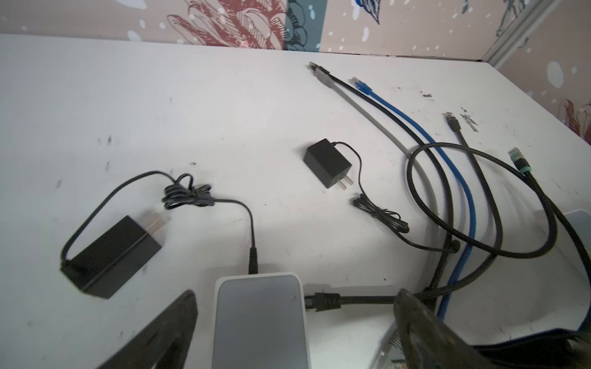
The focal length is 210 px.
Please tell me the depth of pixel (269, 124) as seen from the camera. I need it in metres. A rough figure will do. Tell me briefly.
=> From the viewpoint of this photo, pixel (269, 124) is 0.30 metres away.
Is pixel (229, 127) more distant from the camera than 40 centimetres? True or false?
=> False.
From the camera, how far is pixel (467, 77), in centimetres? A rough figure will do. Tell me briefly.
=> The distance from the camera to pixel (467, 77) is 52 centimetres.
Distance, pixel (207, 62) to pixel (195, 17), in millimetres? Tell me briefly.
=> distance from pixel (207, 62) to pixel (195, 17) is roughly 105 millimetres
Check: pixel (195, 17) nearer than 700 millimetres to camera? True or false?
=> True.
